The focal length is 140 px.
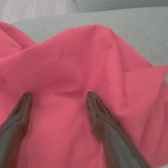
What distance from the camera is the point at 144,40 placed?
8.41 inches

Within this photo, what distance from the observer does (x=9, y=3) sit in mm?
852

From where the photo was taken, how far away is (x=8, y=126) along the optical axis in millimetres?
68

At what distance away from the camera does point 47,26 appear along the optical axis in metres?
0.235

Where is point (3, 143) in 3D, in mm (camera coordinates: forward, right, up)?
(60, -38, -28)

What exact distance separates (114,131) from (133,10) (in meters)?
0.241

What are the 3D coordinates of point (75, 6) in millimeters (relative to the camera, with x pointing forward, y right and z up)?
(859, -54, 480)

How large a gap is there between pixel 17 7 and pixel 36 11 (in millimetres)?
136

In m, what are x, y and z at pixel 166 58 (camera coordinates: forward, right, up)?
(0.198, 0.106, 0.033)

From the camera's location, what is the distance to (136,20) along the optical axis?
237mm

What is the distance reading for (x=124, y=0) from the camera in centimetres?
40.6

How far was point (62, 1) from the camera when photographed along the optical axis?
88.1cm

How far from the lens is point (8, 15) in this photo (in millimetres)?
802

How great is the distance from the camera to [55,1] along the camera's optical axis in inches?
34.39
